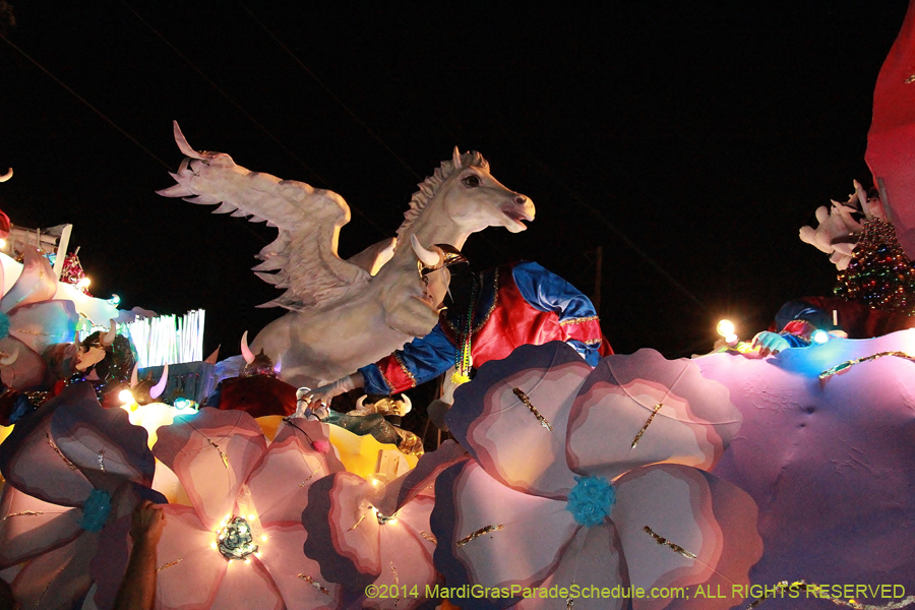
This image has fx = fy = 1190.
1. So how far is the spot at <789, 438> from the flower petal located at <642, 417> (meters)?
0.46
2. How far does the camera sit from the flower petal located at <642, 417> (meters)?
3.69
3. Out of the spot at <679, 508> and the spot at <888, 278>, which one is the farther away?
spot at <888, 278>
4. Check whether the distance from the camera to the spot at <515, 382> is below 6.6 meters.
Yes.
